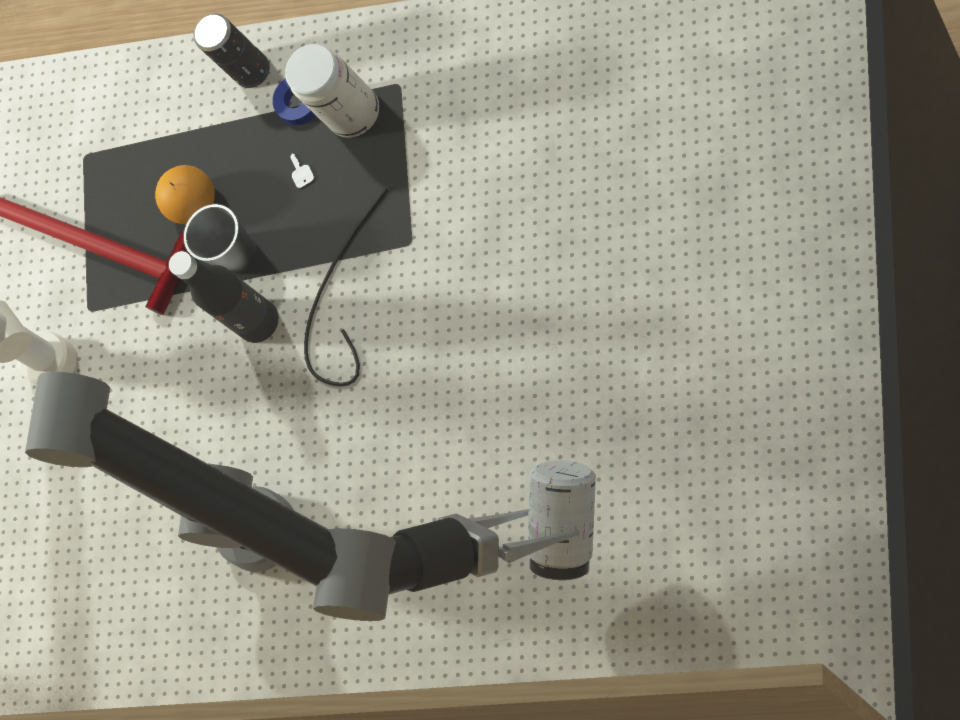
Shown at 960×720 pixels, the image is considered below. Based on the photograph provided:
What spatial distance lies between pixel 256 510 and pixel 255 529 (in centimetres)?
2.1

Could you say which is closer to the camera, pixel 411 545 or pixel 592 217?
pixel 411 545

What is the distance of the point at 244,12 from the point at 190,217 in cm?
109.3

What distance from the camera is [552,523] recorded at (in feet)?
10.069

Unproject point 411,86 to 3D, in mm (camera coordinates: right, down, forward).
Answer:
(-90, -359, 3500)

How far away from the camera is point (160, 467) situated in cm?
289.0

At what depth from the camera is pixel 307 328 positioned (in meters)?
3.438

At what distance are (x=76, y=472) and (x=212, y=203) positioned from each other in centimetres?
39.6

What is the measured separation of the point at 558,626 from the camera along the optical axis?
320.7cm

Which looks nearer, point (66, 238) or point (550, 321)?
point (550, 321)

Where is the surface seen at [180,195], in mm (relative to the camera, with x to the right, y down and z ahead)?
(-392, -215, 3488)

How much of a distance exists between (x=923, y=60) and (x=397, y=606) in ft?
3.181

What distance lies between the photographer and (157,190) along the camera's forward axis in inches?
138.17

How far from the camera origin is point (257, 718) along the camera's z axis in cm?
266.7

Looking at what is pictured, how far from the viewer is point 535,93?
3434mm

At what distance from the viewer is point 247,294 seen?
3.376m

